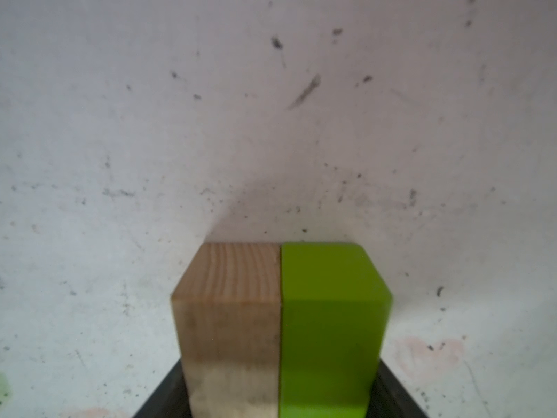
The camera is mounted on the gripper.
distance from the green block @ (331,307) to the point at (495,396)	136 mm
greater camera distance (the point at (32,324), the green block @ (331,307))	the point at (32,324)
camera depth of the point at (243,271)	71 mm
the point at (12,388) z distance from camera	111 mm
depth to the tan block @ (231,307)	60 mm
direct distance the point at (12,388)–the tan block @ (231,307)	142 mm
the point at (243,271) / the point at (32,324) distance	102 mm
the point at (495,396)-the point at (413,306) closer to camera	the point at (413,306)
